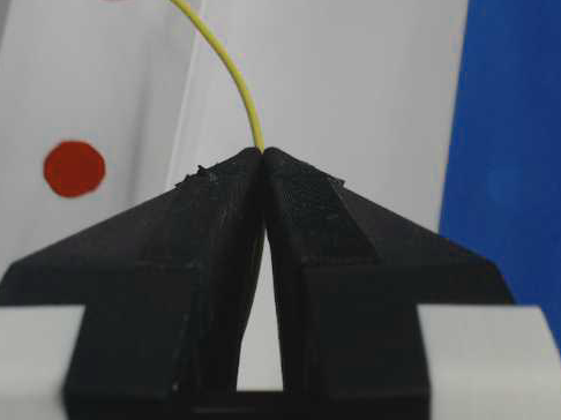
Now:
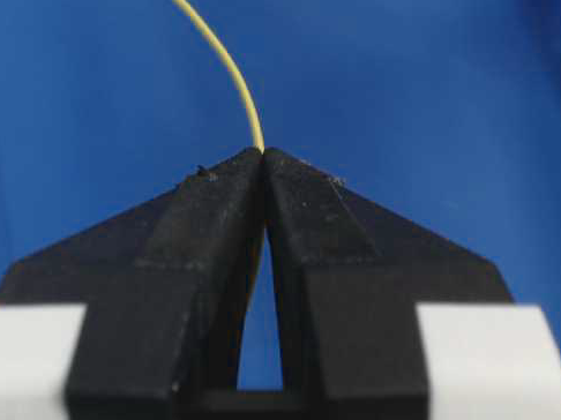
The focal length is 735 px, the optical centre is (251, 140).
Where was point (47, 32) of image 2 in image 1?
out of view
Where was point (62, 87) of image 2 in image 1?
out of view
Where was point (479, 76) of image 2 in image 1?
out of view
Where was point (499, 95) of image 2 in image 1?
out of view
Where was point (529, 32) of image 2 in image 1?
out of view
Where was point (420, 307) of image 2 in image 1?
on the gripper
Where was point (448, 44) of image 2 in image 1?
out of view
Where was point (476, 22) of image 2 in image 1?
out of view
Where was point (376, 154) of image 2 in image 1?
out of view
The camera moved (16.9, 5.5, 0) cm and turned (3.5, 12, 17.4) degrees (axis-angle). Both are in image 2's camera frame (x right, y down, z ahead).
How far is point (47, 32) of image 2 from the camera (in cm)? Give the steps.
Same point in image 1: out of view, so can't triangulate
Depth by eye ≈ 26.0 cm
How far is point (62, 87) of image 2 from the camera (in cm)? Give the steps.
Same point in image 1: out of view, so can't triangulate
Depth by eye ≈ 25.7 cm
